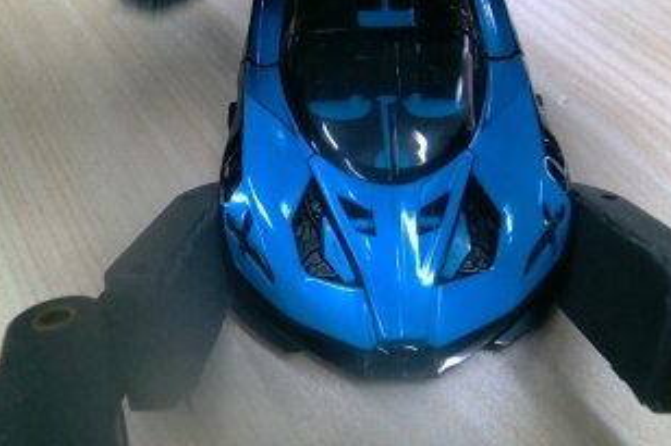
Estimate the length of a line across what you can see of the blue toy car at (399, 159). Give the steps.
Actual size: about 5.9 cm
Opposite edges: (222, 162), (560, 157)
Size in pixels = sqrt((560 - 222)^2 + (162 - 157)^2) = 338 px
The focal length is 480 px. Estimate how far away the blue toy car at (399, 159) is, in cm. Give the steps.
Distance from the camera = focal length * actual size / size in pixels = 480 * 5.9 / 338 = 8.4 cm
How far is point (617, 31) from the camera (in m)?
0.143
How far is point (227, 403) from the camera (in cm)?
9.3
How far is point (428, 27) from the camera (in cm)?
8.7
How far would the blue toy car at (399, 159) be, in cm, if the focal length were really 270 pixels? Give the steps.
Distance from the camera = focal length * actual size / size in pixels = 270 * 5.9 / 338 = 4.7 cm
